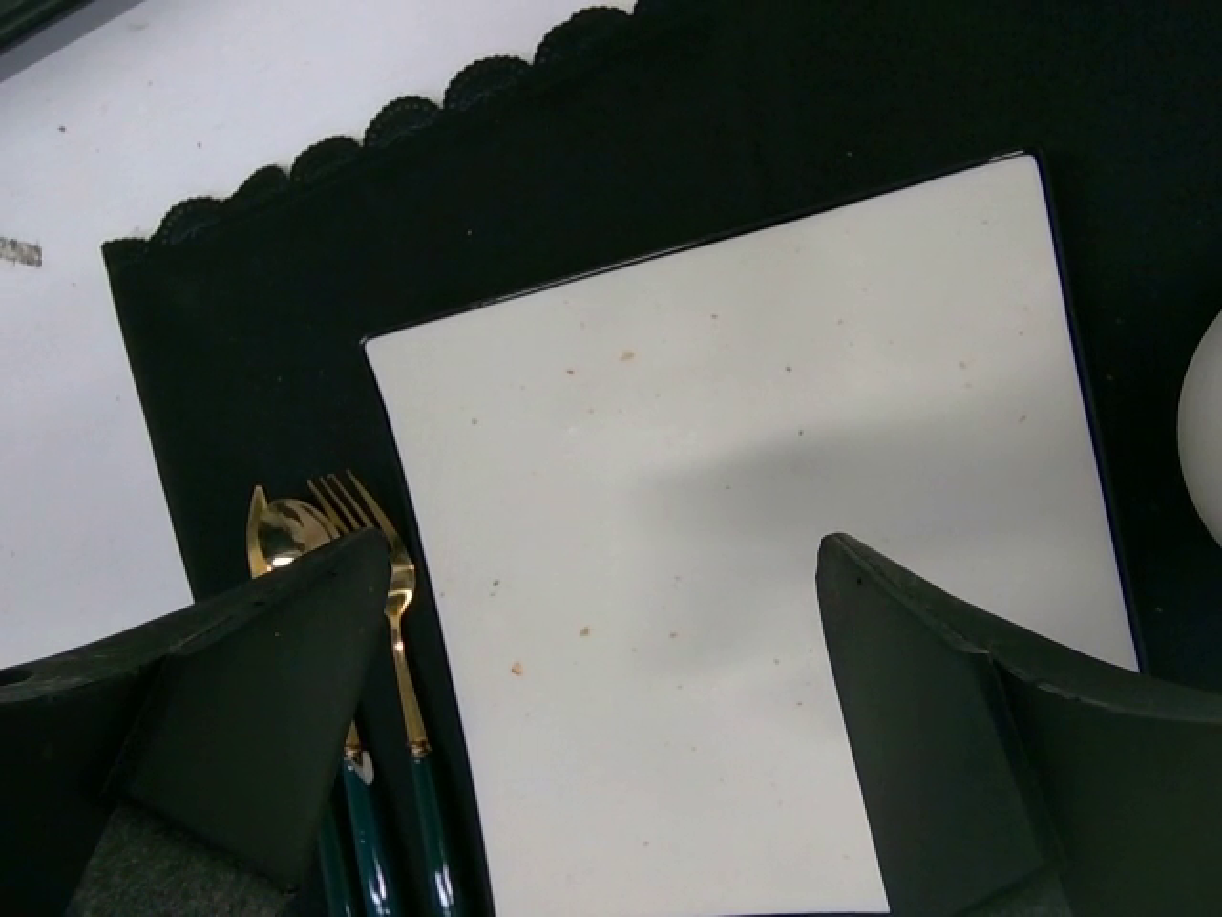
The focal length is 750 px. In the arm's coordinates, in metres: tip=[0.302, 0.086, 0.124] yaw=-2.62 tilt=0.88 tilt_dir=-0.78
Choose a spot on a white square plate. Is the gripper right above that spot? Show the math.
White square plate: pixel (638, 440)
Where the gripper would land: (703, 504)
Error right in the picture ≈ -0.021 m
Error up in the picture ≈ 0.020 m
Picture right, in the arm's axes = (cos(yaw), sin(yaw)) = (cos(-2.62), sin(-2.62)) = (-0.867, -0.498)
Picture up, in the arm's axes = (-sin(yaw), cos(yaw)) = (0.498, -0.867)
Move = error right * picture right + error up * picture up = -0.021 * (-0.867, -0.498) + 0.020 * (0.498, -0.867) = (0.028, -0.007) m
Target = tip + move = (0.302, 0.086) + (0.028, -0.007) = (0.330, 0.079) m
Length of the move = sqrt(0.028^2 + (-0.007)^2) = 0.029 m
Lined up (within 0.02 m)? 0.029 >= 0.02, so no
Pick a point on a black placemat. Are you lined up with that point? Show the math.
Black placemat: pixel (669, 125)
Where the gripper would land: (703, 504)
Error right in the picture ≈ -0.013 m
Error up in the picture ≈ 0.123 m
Picture right, in the arm's axes = (cos(yaw), sin(yaw)) = (cos(-2.62), sin(-2.62)) = (-0.867, -0.498)
Picture up, in the arm's axes = (-sin(yaw), cos(yaw)) = (0.498, -0.867)
Move = error right * picture right + error up * picture up = -0.013 * (-0.867, -0.498) + 0.123 * (0.498, -0.867) = (0.073, -0.100) m
Target = tip + move = (0.302, 0.086) + (0.073, -0.100) = (0.375, -0.014) m
Length of the move = sqrt(0.073^2 + (-0.100)^2) = 0.124 m
Lined up (within 0.02 m)? 0.124 >= 0.02, so no
